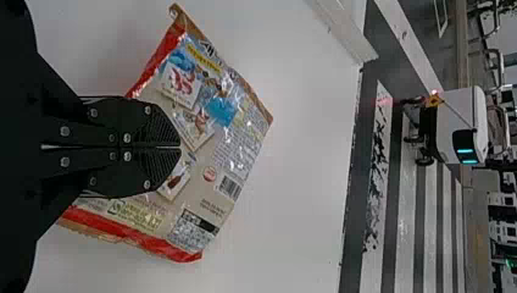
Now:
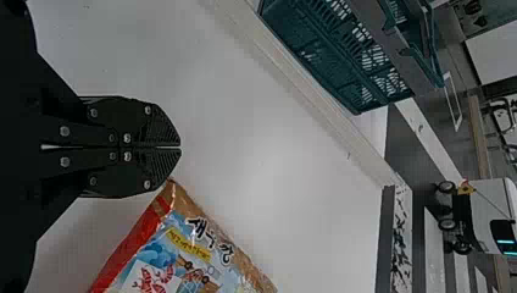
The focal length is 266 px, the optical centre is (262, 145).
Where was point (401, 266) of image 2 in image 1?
[379, 164]
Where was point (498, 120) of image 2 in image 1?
[483, 23]
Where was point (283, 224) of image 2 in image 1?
[273, 78]
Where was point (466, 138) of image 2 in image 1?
[449, 45]
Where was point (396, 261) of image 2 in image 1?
[375, 160]
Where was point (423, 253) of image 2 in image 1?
[399, 153]
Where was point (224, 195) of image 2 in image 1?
[221, 47]
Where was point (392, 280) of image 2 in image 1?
[370, 175]
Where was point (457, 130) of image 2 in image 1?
[441, 36]
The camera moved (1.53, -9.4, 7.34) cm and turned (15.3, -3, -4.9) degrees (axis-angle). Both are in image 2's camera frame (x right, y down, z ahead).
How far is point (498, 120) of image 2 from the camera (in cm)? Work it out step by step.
Same point in image 1: (483, 23)
Lens distortion: small
Without the rotation = (483, 23) rotated by (-15.3, 3, 4.9) degrees = (497, 116)
Shift in y = 116 - 120 = -4 px, too small to triangulate
Depth by eye ≈ 713.0 cm
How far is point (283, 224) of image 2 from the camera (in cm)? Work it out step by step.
Same point in image 1: (273, 78)
Lens distortion: small
Without the rotation = (273, 78) rotated by (-15.3, 3, 4.9) degrees = (289, 152)
Shift in y = 152 - 224 = -72 px
Pixels from centre = 152 - 145 = 7 px
Depth = (focal length * move down - pixels from centre * move ahead) / shift = (266 * (-9.4) - 7 * 7.34) / (-72) = (-2500.4 - 51.38) / (-72) = -2551.78 / (-72) = 35.4 cm
